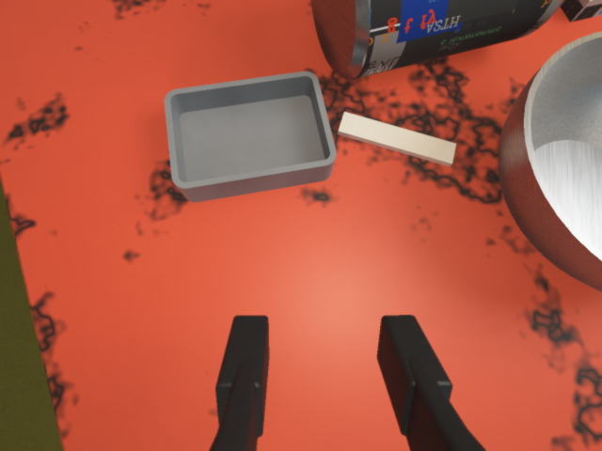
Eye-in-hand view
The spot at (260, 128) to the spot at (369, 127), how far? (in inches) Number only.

2.3

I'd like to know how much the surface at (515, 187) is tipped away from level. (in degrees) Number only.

82

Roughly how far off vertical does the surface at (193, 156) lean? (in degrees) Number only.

90

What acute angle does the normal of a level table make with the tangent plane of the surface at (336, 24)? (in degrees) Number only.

0

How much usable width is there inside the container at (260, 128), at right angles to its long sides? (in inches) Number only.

1.9

